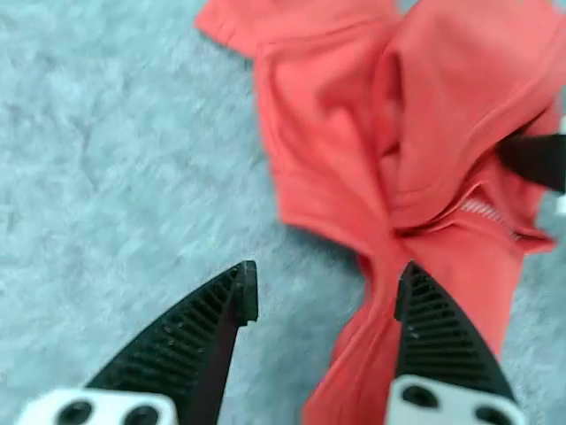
Range to pixel (52, 317)?
A. 0.185 m
B. 0.288 m

A. 0.185 m

Range to pixel (46, 211)?
A. 0.125 m
B. 0.084 m
C. 0.185 m

C. 0.185 m

Range to pixel (302, 115)?
A. 0.380 m
B. 0.194 m
C. 0.099 m
D. 0.050 m

B. 0.194 m

